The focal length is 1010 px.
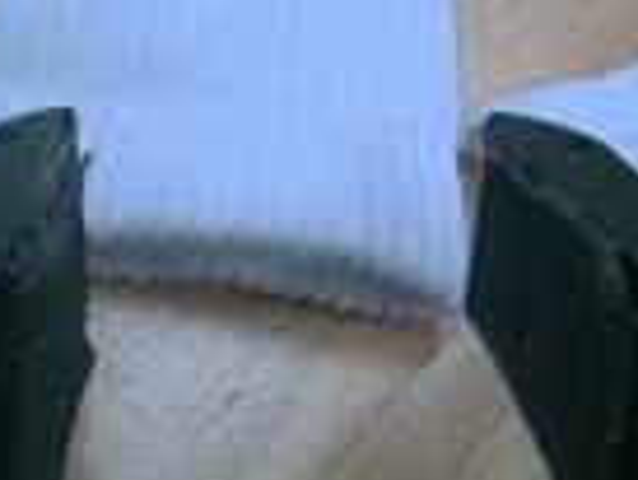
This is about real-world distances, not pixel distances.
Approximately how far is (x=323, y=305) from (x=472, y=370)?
2.1 centimetres

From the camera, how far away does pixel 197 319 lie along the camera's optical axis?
122 mm

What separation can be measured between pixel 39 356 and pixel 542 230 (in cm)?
4.5

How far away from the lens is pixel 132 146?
11.9 centimetres

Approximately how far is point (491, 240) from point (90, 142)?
4.9 centimetres

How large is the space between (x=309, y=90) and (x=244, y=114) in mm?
10

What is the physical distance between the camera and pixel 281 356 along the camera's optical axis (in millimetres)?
126

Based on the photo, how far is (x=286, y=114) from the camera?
0.128 m

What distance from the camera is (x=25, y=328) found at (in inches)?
3.03

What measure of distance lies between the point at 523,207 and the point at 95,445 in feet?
0.187

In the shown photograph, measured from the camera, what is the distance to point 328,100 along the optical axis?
131 mm

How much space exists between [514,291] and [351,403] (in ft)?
0.116

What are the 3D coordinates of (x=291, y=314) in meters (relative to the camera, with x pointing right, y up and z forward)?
(-0.004, -0.009, 0.124)

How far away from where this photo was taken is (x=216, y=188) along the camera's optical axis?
0.381ft

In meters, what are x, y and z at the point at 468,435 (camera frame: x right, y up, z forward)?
(0.018, -0.024, 0.128)

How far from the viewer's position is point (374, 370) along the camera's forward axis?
12.8 cm

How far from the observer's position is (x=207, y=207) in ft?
0.375

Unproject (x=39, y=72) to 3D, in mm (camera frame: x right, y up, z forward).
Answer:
(-36, 22, 127)
